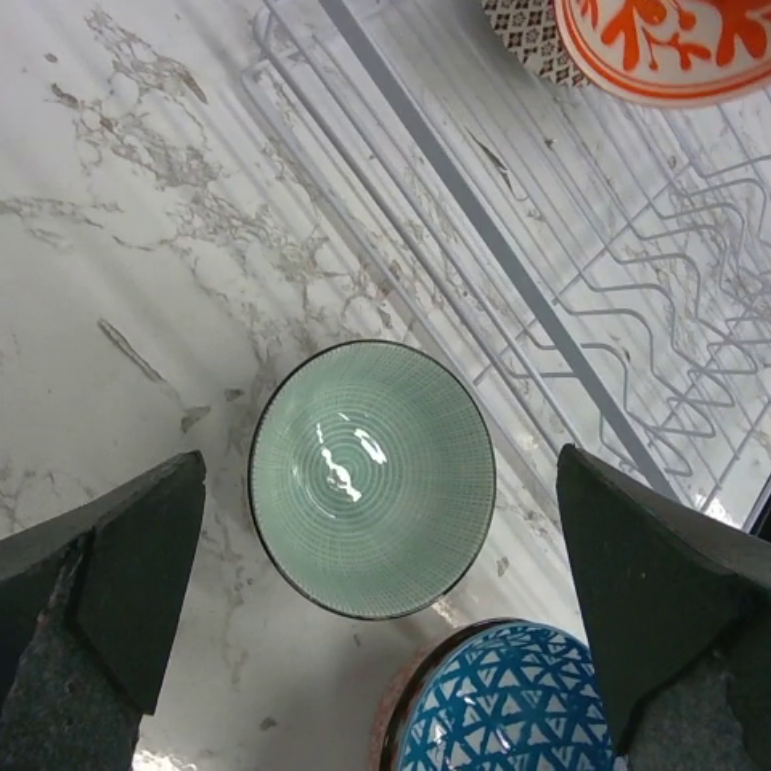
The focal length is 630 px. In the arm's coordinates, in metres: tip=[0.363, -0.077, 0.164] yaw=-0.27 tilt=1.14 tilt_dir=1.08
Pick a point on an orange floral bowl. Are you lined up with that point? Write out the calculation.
Orange floral bowl: pixel (652, 52)
Spot straight below the gripper: (239, 494)
Error right in the picture: about 0.139 m
Error up in the picture: about 0.181 m
Picture right, in the arm's axes = (cos(yaw), sin(yaw)) = (cos(-0.27), sin(-0.27)) = (0.964, -0.267)
Picture up, in the arm's axes = (-sin(yaw), cos(yaw)) = (0.267, 0.964)
Move = error right * picture right + error up * picture up = 0.139 * (0.964, -0.267) + 0.181 * (0.267, 0.964) = (0.182, 0.137) m
New position = tip + move = (0.363, -0.077) + (0.182, 0.137) = (0.545, 0.060) m
Distance to move = sqrt(0.182^2 + 0.137^2) = 0.228 m
Lined up (within 0.02 m)? 0.228 >= 0.02, so no
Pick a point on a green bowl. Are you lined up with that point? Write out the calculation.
Green bowl: pixel (373, 477)
Spot straight below the gripper: (239, 494)
Error right in the picture: about 0.063 m
Error up in the picture: about 0.009 m
Picture right, in the arm's axes = (cos(yaw), sin(yaw)) = (cos(-0.27), sin(-0.27)) = (0.964, -0.267)
Picture up, in the arm's axes = (-sin(yaw), cos(yaw)) = (0.267, 0.964)
Move = error right * picture right + error up * picture up = 0.063 * (0.964, -0.267) + 0.009 * (0.267, 0.964) = (0.063, -0.008) m
New position = tip + move = (0.363, -0.077) + (0.063, -0.008) = (0.426, -0.085) m
Distance to move = sqrt(0.063^2 + (-0.008)^2) = 0.064 m
Lined up (within 0.02 m)? 0.064 >= 0.02, so no
